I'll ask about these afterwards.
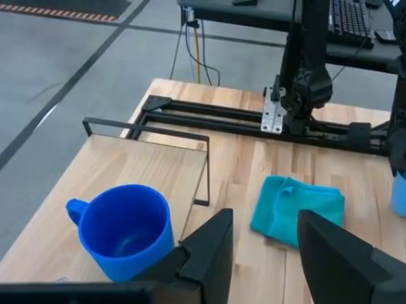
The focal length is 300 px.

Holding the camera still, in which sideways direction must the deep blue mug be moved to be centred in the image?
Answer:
right
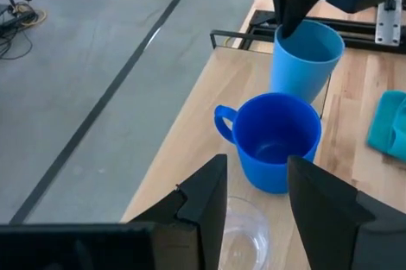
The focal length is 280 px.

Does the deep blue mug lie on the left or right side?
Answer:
right
